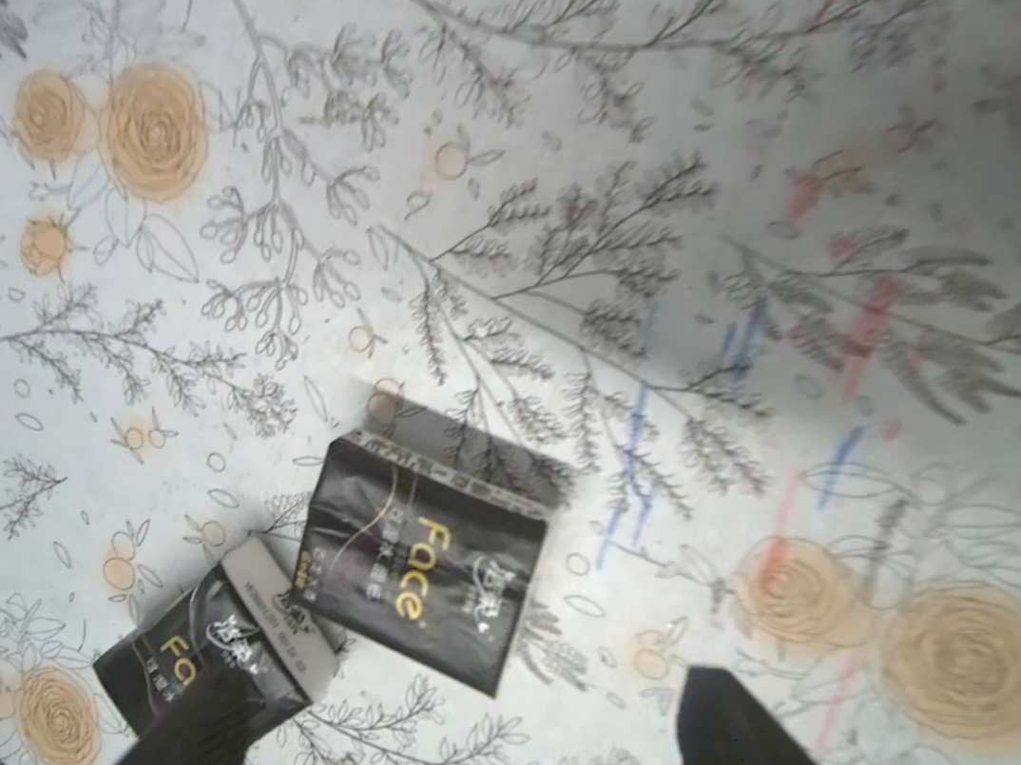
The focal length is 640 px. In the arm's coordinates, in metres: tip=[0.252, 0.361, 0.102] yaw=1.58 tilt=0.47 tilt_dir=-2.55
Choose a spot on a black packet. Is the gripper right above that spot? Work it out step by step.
Black packet: at (417, 543)
Where the gripper would land: (538, 535)
Gap right in the picture ≈ -0.031 m
Gap up in the picture ≈ -0.004 m
Picture right, in the arm's axes = (cos(yaw), sin(yaw)) = (cos(1.58), sin(1.58)) = (-0.009, 1.000)
Picture up, in the arm's axes = (-sin(yaw), cos(yaw)) = (-1.000, -0.009)
Move = gap right · picture right + gap up · picture up = -0.031 · (-0.009, 1.000) + (-0.004) · (-1.000, -0.009) = (0.004, -0.031) m
Target = tip + move = (0.252, 0.361) + (0.004, -0.031) = (0.256, 0.330) m
Length of the move = √(0.004² + (-0.031)²) = 0.031 m
Lined up (within 0.02 m)? 0.031 ≥ 0.02, so no
